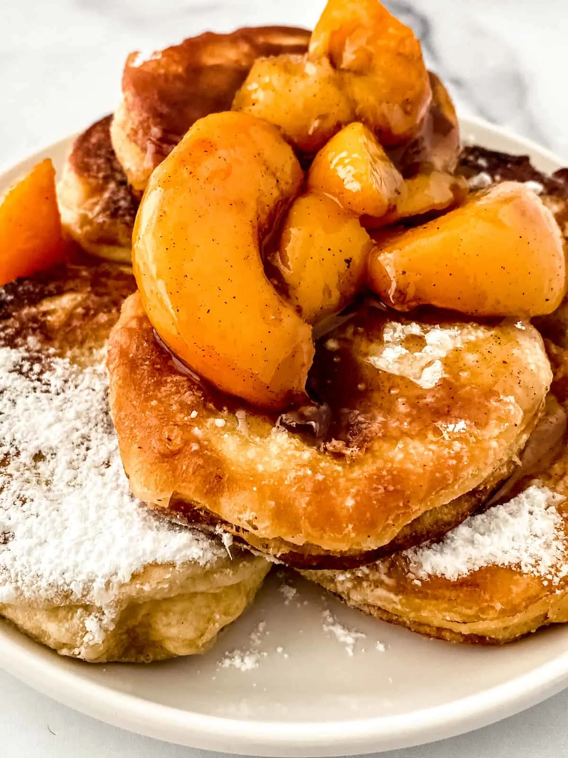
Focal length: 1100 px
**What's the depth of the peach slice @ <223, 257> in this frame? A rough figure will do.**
23 cm

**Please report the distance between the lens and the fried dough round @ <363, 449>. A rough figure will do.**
23 cm

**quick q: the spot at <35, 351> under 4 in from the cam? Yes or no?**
no

